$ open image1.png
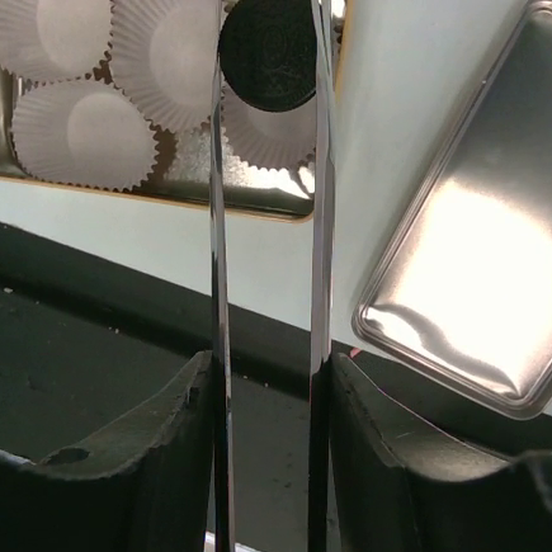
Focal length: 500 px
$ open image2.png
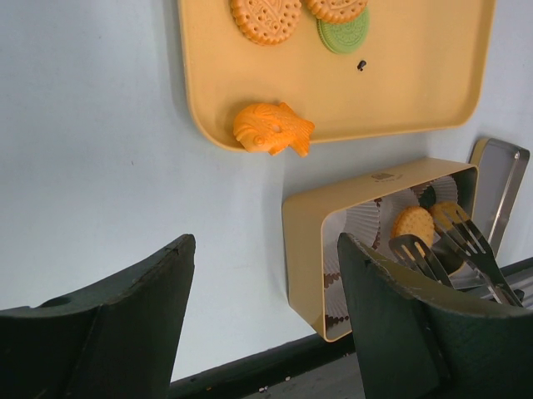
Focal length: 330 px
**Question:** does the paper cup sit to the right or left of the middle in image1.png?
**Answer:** left

